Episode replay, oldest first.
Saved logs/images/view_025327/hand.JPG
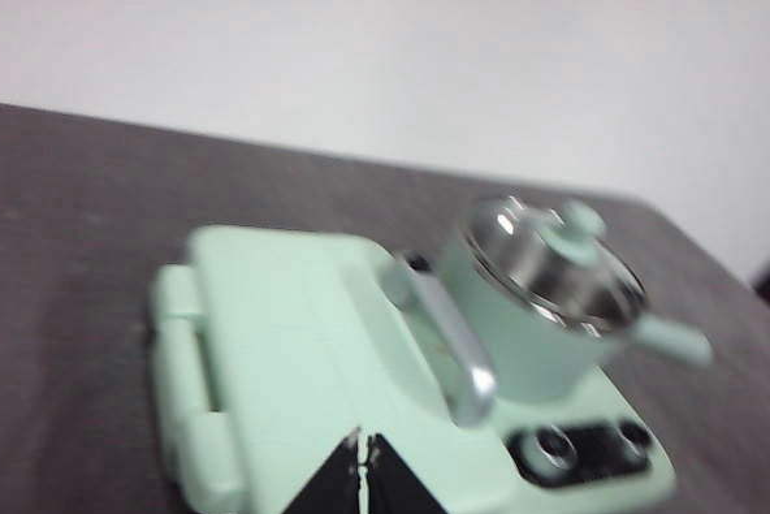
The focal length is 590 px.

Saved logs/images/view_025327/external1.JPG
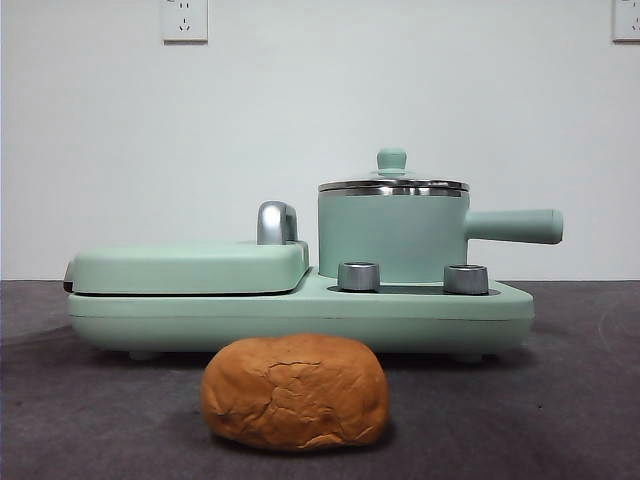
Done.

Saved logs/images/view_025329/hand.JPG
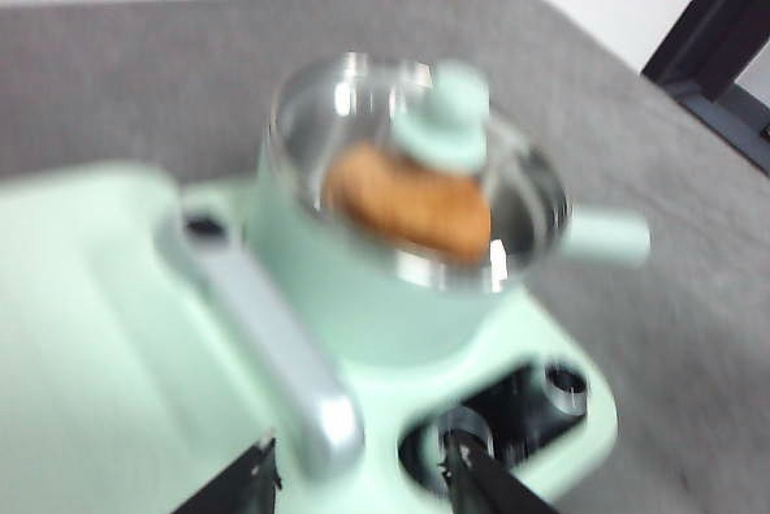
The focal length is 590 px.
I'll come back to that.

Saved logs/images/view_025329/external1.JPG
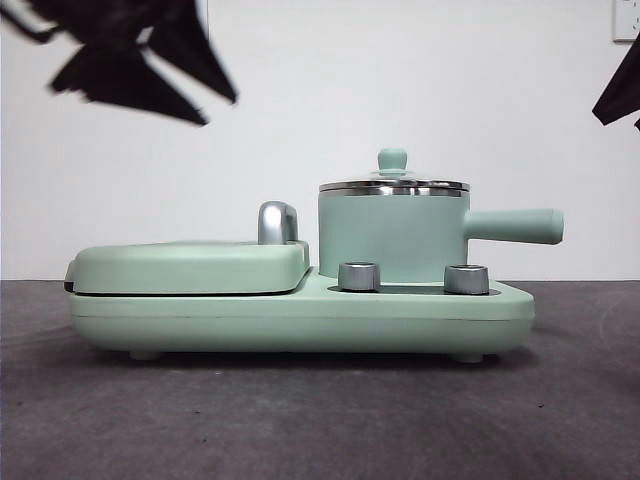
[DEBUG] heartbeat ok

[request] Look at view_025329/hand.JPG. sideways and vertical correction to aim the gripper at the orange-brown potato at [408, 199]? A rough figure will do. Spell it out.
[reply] Twenty-two millimetres right / twenty-three millimetres up
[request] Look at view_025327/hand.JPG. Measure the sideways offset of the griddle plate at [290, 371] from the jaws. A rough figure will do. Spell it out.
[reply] Forty-three millimetres left
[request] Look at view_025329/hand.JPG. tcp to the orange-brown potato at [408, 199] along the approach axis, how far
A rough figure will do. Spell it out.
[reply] One hundred seventy-five millimetres
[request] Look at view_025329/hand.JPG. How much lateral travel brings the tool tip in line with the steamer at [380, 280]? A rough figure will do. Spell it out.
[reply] Seven millimetres right
